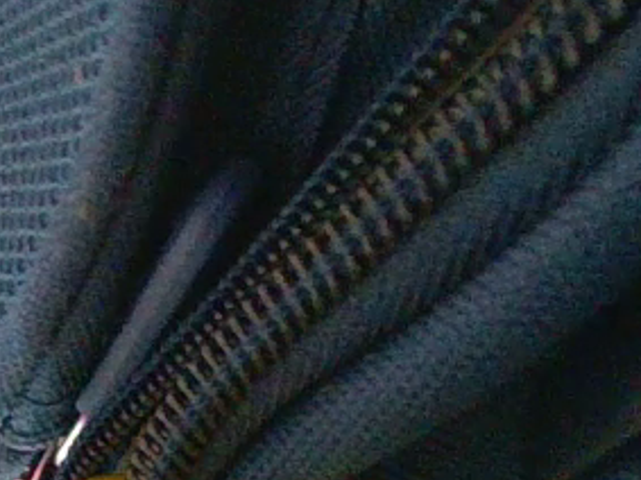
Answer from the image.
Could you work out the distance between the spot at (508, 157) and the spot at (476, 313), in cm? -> About 1.2 centimetres
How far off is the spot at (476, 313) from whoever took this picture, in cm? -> About 6.7 centimetres
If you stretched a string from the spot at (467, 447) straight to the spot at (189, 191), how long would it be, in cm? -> About 3.3 centimetres
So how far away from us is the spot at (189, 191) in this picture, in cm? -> About 8.3 centimetres
